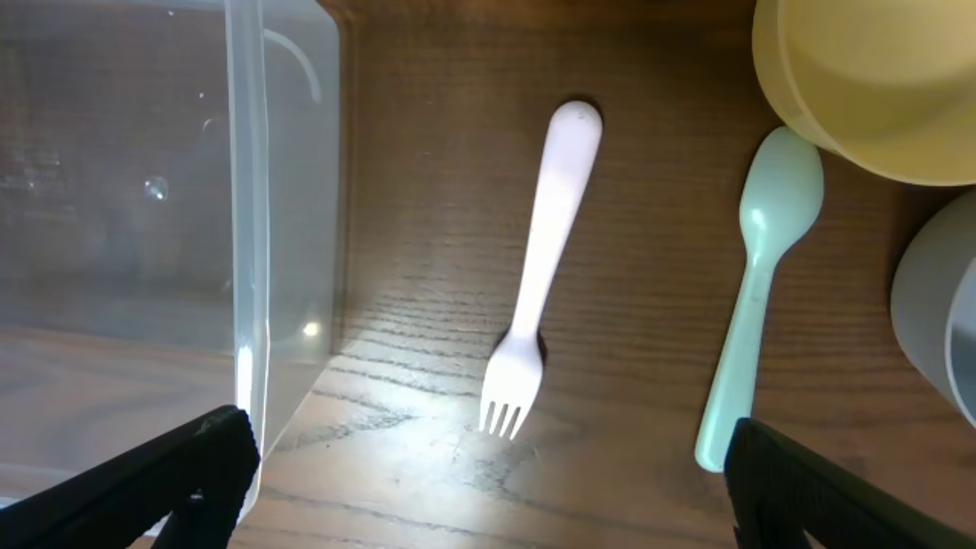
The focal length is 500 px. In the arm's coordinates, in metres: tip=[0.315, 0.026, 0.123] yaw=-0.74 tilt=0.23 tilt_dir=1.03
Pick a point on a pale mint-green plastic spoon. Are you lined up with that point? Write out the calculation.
Pale mint-green plastic spoon: at (758, 290)
Spot straight below the gripper: (498, 291)
Error right in the image ≈ 0.114 m
Error up in the image ≈ 0.004 m
Image right, in the arm's axes = (cos(yaw), sin(yaw)) = (cos(-0.74), sin(-0.74)) = (0.738, -0.674)
Image up, in the arm's axes = (-sin(yaw), cos(yaw)) = (0.674, 0.738)
Move = error right × image right + error up × image up = 0.114 × (0.738, -0.674) + 0.004 × (0.674, 0.738) = (0.087, -0.074) m
Goal = tip + move = (0.315, 0.026) + (0.087, -0.074) = (0.402, -0.048) m
Length of the move = √(0.087² + (-0.074)²) = 0.114 m
Lined up (within 0.02 m)? 0.114 ≥ 0.02, so no
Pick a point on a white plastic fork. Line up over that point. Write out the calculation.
White plastic fork: at (537, 261)
Spot straight below the gripper: (498, 291)
Error right in the image ≈ 0.017 m
Error up in the image ≈ 0.016 m
Image right, in the arm's axes = (cos(yaw), sin(yaw)) = (cos(-0.74), sin(-0.74)) = (0.738, -0.674)
Image up, in the arm's axes = (-sin(yaw), cos(yaw)) = (0.674, 0.738)
Move = error right × image right + error up × image up = 0.017 × (0.738, -0.674) + 0.016 × (0.674, 0.738) = (0.023, 0.000) m
Goal = tip + move = (0.315, 0.026) + (0.023, 0.000) = (0.338, 0.026) m
Length of the move = √(0.023² + 0.000²) = 0.023 m
Lined up before moving (within 0.02 m)? 0.023 ≥ 0.02, so no
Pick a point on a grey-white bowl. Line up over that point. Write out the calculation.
Grey-white bowl: at (943, 330)
Spot straight below the gripper: (498, 291)
Error right in the image ≈ 0.159 m
Error up in the image ≈ 0.001 m
Image right, in the arm's axes = (cos(yaw), sin(yaw)) = (cos(-0.74), sin(-0.74)) = (0.738, -0.674)
Image up, in the arm's axes = (-sin(yaw), cos(yaw)) = (0.674, 0.738)
Move = error right × image right + error up × image up = 0.159 × (0.738, -0.674) + 0.001 × (0.674, 0.738) = (0.118, -0.106) m
Goal = tip + move = (0.315, 0.026) + (0.118, -0.106) = (0.433, -0.080) m
Length of the move = √(0.118² + (-0.106)²) = 0.159 m
Lined up before moving (within 0.02 m)? 0.159 ≥ 0.02, so no
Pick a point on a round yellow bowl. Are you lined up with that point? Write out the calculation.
Round yellow bowl: at (870, 77)
Spot straight below the gripper: (498, 291)
Error right in the image ≈ 0.149 m
Error up in the image ≈ 0.092 m
Image right, in the arm's axes = (cos(yaw), sin(yaw)) = (cos(-0.74), sin(-0.74)) = (0.738, -0.674)
Image up, in the arm's axes = (-sin(yaw), cos(yaw)) = (0.674, 0.738)
Move = error right × image right + error up × image up = 0.149 × (0.738, -0.674) + 0.092 × (0.674, 0.738) = (0.172, -0.033) m
Goal = tip + move = (0.315, 0.026) + (0.172, -0.033) = (0.487, -0.007) m
Length of the move = √(0.172² + (-0.033)²) = 0.175 m
Lined up (within 0.02 m)? 0.175 ≥ 0.02, so no
